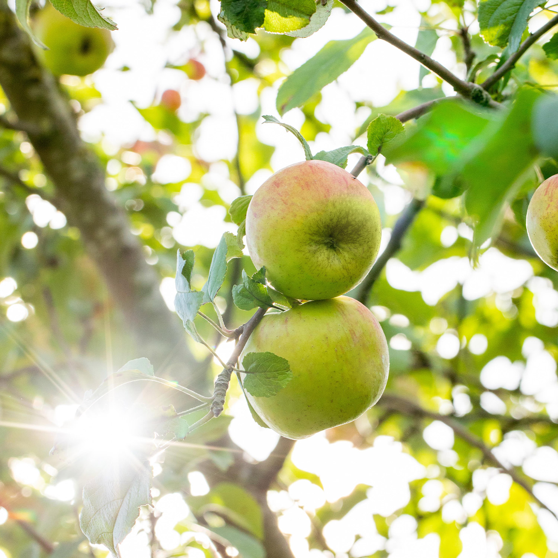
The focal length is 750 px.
- Can you tell how much farther the camera is from the serrated leaf located at (321, 70) than from the green apple located at (321, 365)? (Unit: cm) Just the number.
= 13.9
- How far apart, point to point, are point (283, 286) and the serrated leaf located at (321, 70)? (Unit: cm) Just the number.
= 19.9
- Next, the distance between point (373, 375) and the green apple located at (321, 365). (Unit: cm) Just the number.
= 3.2
- How far is it from point (350, 328) over to point (149, 443)? (Unit: cm) Just the number.
= 11.3
- How far is point (283, 286) from me, looking through this camera? (Unit: cm) Just the number.
= 37.1
- camera to point (350, 328) distance pls
(Unit: cm) Just the number.
= 37.9
- Give the depth of point (373, 375) relative to the camera. (Unit: cm) Just the number.
= 38.2
- What depth would a depth sensor at the camera report for point (149, 443)? (Unit: cm) Just the number.
= 35.0
